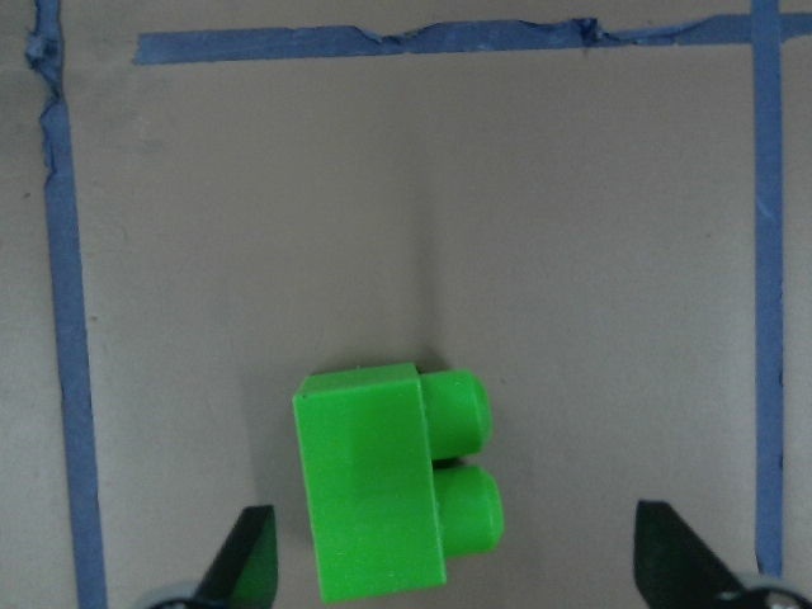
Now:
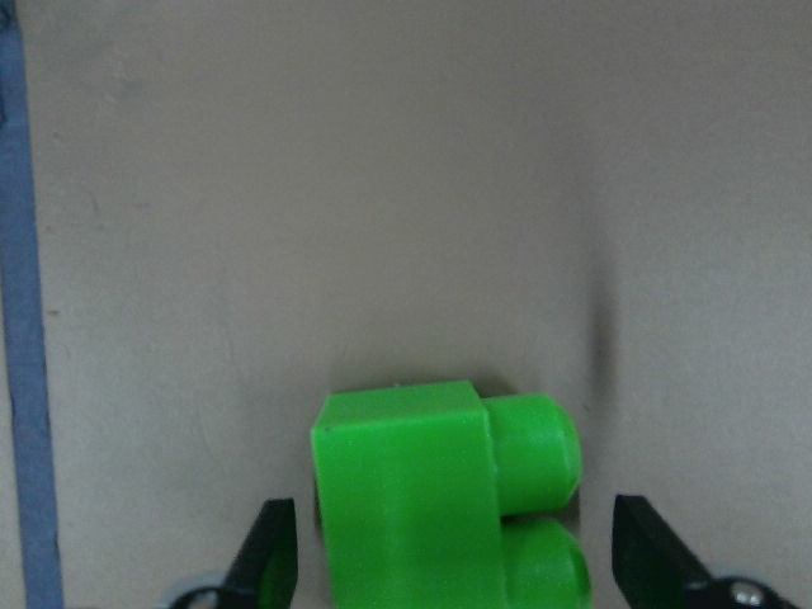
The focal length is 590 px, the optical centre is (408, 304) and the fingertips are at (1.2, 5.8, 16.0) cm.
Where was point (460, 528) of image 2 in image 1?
[402, 467]
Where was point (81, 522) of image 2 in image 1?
[117, 481]
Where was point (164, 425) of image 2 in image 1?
[180, 403]
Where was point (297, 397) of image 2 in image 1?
[283, 378]
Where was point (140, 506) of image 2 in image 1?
[162, 467]
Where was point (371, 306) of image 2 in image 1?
[337, 307]
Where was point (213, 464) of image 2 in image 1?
[219, 432]
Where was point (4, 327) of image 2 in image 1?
[55, 330]
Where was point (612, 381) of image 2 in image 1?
[521, 360]
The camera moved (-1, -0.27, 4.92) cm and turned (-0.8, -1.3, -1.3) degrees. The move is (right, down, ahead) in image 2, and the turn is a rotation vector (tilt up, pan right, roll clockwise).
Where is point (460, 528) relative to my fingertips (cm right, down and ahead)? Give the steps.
In image 1: (402, 467)
Lens distortion: small
Corrected for the turn = (402, 467) rotated by (0.8, 1.3, 1.3) degrees = (412, 458)
Shift in y = 458 - 528 = -70 px
Pixels from centre = 458 - 304 = 154 px
Depth = (focal length × move down - pixels from centre × move ahead) / shift = (590 × (-0.27) - 154 × 4.92) / (-70) = (-159.3 - 757.68) / (-70) = -916.98 / (-70) = 13.1 cm
Right of the camera = (x - centre x) × depth / focal length = (460 - 408) × 13.1 / 590 = 1.2 cm
Down from the camera = (y - centre y) × depth / focal length = (528 - 304) × 13.1 / 590 = 5.0 cm
Offset = (right, down, depth) - fingertips = (1.2, 5.0, 13.1) - (1.2, 5.8, 16.0) = (0.0, -0.8, -2.9) cm
Between the fingers? maybe
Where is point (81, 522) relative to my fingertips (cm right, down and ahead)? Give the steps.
In image 1: (117, 481)
Lens distortion: small
Corrected for the turn = (117, 481) rotated by (0.8, 1.3, 1.3) degrees = (131, 464)
Shift in y = 464 - 522 = -58 px
Pixels from centre = 464 - 304 = 160 px
Depth = (focal length × move down - pixels from centre × move ahead) / shift = (590 × (-0.27) - 160 × 4.92) / (-58) = (-159.3 - 787.2) / (-58) = -946.5 / (-58) = 16.3 cm
Right of the camera = (x - centre x) × depth / focal length = (81 - 408) × 16.3 / 590 = -9.0 cm
Down from the camera = (y - centre y) × depth / focal length = (522 - 304) × 16.3 / 590 = 6.0 cm
Offset = (right, down, depth) - fingertips = (-9.0, 6.0, 16.3) - (1.2, 5.8, 16.0) = (-10.2, 0.2, 0.3) cm
Between the fingers? no
